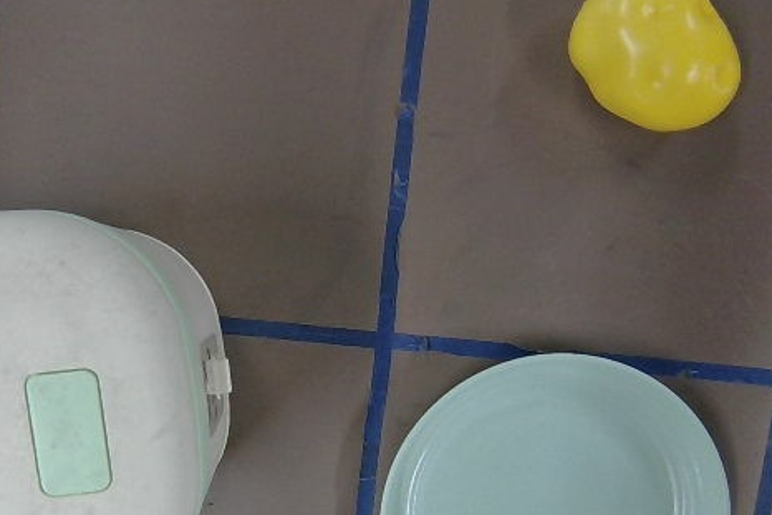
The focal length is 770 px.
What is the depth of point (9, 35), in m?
0.436
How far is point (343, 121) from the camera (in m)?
0.438
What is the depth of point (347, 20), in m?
0.431
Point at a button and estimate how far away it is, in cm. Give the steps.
Position in the image: (65, 408)
Opposite edges: (60, 372), (76, 493)
Size in the image = √((76 − 60)² + (493 − 372)²) = 122 px
Real size ≈ 4.4 cm
Depth = focal length × real size / size in the image = 770 × 4.4 / 122 = 27.8 cm
